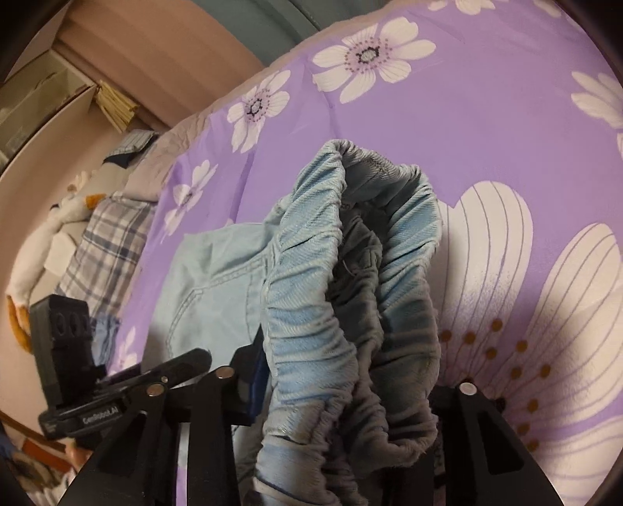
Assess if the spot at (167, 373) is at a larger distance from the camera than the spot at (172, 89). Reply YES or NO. NO
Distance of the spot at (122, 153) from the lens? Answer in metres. 0.921 m
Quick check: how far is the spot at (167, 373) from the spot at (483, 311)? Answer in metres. 0.188 m
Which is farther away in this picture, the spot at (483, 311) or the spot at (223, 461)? the spot at (483, 311)
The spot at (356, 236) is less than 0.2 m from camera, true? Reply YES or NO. YES
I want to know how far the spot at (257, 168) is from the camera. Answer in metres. 0.344 m
